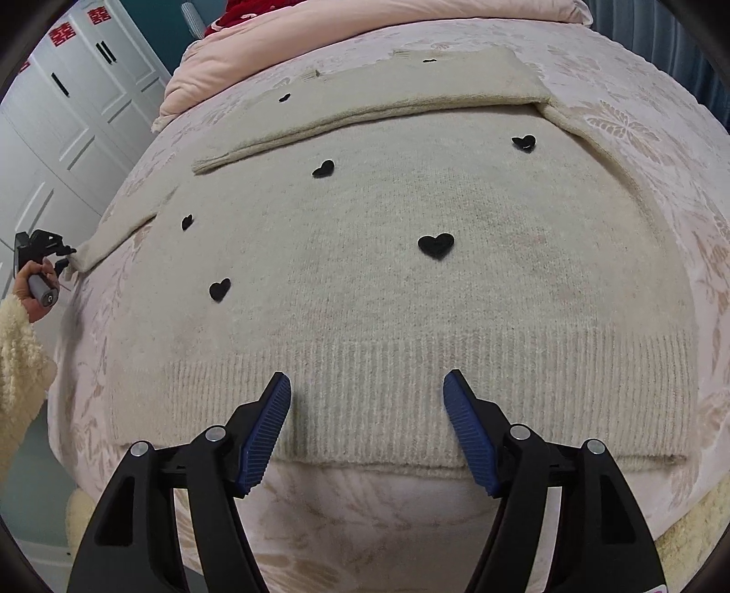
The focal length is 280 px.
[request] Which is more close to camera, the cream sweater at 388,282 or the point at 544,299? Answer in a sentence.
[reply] Of the cream sweater at 388,282 and the point at 544,299, the shallower in depth is the point at 544,299.
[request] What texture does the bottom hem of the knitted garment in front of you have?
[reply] The bottom hem has a ribbed knit texture with vertical ridges.
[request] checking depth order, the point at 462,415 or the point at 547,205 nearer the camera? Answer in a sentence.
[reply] Looking at the point at 462,415 and the point at 547,205, what sits nearer the lens is the point at 462,415.
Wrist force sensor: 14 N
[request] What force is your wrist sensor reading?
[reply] My wrist force sensor reads 14 N.
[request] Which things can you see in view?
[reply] Sweater, bed, pink bedding, white cabinet doors, curtain, hand holding a gripper, gripper jaws
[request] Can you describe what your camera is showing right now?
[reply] A cream sweater with black hearts lies spread on a pale patterned bed cover, with your two gripper jaws in front and a person's hand holding a gripper device at the left.
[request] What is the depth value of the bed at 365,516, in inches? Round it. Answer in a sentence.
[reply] The bed at 365,516 lies at roughly 4 in from the camera.
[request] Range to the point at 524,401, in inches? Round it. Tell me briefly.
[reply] The depth at the point at 524,401 is 4 in.
